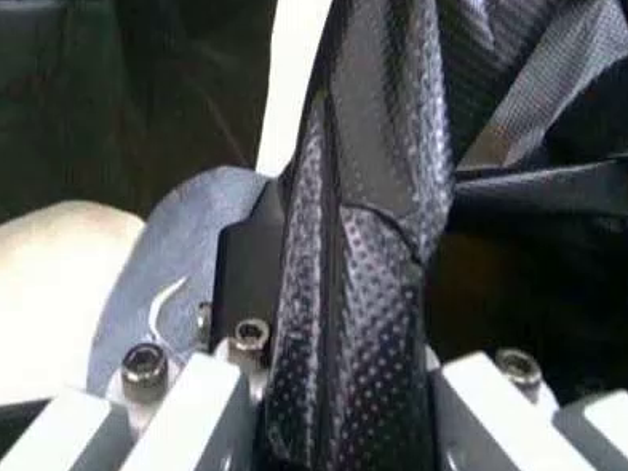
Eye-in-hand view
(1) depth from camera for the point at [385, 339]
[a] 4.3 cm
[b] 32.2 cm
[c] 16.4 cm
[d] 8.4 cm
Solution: [d]
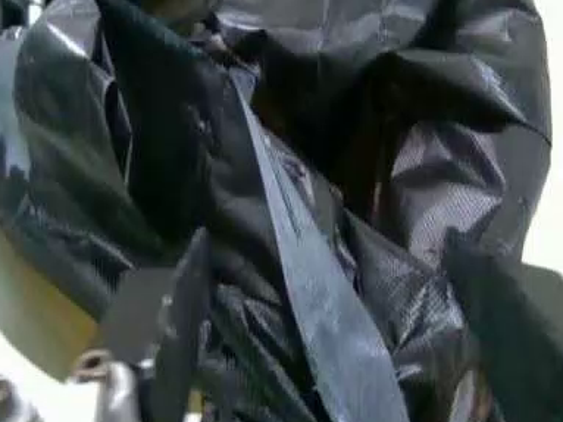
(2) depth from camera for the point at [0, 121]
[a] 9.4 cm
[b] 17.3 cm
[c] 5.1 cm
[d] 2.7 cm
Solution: [b]
